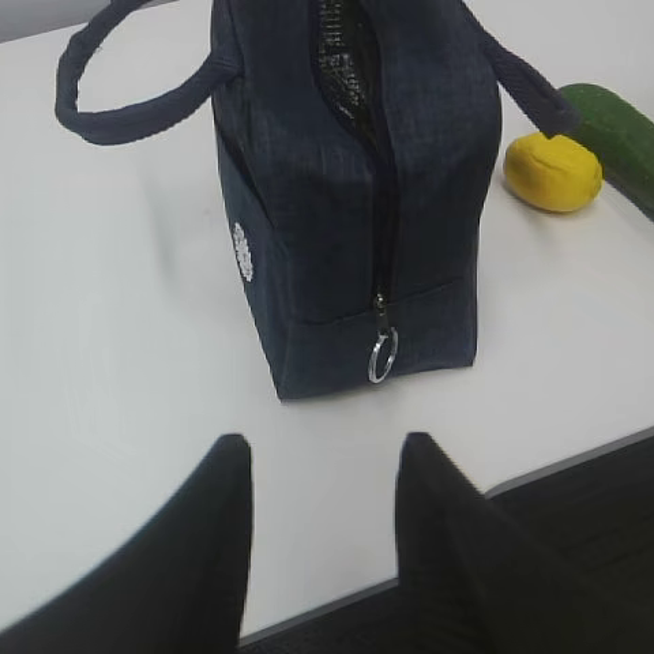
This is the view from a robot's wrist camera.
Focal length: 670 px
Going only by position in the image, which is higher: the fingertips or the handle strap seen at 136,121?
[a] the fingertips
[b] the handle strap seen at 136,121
b

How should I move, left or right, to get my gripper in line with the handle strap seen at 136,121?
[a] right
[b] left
b

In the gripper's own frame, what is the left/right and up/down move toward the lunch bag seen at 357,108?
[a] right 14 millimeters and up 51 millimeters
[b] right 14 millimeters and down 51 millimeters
a

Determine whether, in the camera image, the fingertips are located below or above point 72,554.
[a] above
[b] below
a

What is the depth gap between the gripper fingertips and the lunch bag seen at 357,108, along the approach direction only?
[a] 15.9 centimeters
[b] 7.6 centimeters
a

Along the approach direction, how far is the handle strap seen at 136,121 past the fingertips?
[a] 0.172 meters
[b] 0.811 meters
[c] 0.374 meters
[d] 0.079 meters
a

